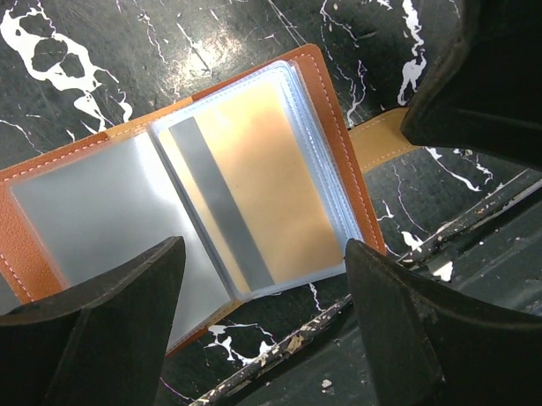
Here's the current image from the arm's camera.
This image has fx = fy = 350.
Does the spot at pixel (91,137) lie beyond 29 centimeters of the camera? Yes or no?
no
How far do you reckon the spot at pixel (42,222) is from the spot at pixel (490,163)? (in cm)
around 20.8 centimeters
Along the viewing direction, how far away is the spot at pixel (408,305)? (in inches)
around 3.3 inches
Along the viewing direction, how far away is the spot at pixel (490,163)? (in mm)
around 177 millimeters
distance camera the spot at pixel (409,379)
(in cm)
around 8.3 centimeters
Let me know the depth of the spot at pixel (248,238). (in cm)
around 15.8 centimeters
